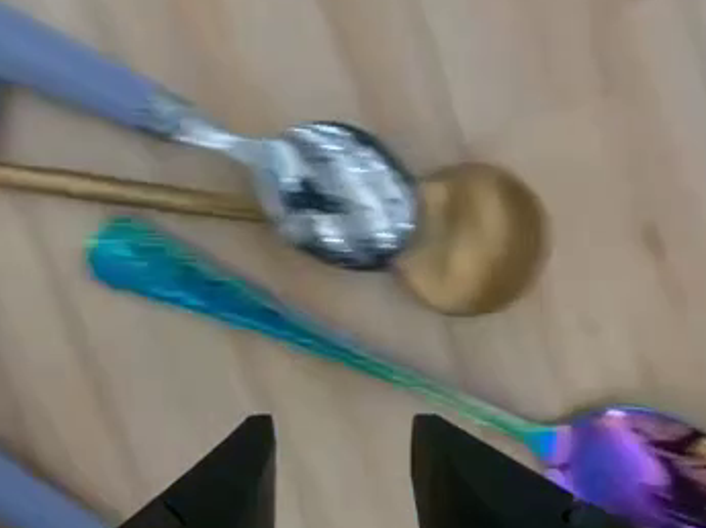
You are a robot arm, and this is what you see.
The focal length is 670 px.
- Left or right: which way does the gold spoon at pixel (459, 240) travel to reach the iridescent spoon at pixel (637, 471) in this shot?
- Right.
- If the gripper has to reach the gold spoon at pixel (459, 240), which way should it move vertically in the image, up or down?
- Up.
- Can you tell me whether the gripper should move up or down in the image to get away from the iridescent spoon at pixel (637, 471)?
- Up.
